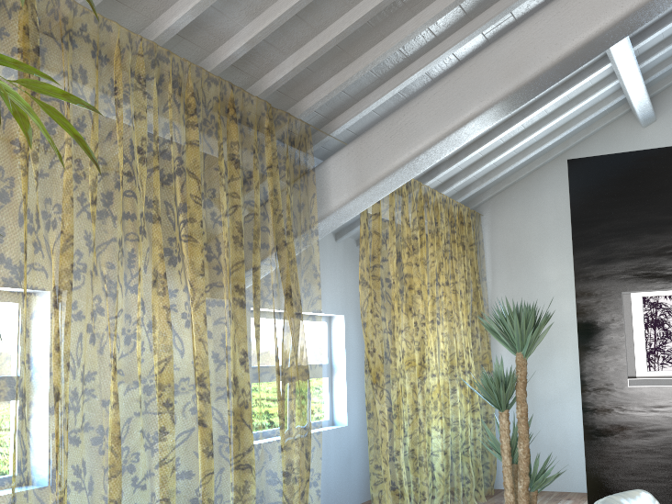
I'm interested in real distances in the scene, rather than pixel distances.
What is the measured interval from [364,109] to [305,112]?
463mm

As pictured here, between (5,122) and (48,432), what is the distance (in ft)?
9.63

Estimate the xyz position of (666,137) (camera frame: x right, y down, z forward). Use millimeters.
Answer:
(2901, -1005, 7107)

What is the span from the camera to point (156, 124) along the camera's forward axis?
11.8 metres

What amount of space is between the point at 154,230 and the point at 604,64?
24.5 feet

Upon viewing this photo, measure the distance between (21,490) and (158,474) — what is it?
7.41ft

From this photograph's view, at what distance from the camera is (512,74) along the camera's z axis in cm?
439

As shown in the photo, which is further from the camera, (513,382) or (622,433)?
(622,433)

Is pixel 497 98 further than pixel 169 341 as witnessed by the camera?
No

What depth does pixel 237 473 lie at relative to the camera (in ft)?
36.0

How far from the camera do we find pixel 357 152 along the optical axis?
15.6 feet

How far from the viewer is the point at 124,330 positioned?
785cm

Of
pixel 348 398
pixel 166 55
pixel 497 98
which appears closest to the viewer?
pixel 497 98

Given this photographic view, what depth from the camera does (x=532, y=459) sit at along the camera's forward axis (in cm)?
732

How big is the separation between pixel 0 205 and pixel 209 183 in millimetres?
2154

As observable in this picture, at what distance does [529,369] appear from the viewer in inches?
292

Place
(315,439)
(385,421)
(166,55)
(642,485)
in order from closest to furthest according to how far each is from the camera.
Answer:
(642,485), (166,55), (315,439), (385,421)

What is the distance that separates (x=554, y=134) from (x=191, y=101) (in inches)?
296

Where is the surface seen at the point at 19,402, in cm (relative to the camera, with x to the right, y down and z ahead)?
(-243, 116, 628)

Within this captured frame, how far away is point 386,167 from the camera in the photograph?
15.3ft

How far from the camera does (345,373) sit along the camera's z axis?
22.5 ft

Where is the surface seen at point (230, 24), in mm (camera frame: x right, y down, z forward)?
(-484, -1049, 3791)

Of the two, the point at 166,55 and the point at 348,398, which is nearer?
the point at 348,398
